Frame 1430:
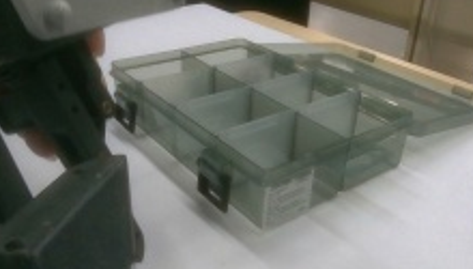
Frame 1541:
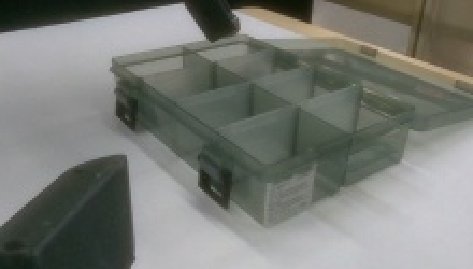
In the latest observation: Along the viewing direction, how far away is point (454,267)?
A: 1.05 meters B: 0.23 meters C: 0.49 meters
B
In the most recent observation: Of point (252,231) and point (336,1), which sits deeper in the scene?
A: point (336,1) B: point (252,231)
A
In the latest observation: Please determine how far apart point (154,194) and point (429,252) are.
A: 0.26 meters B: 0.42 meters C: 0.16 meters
C
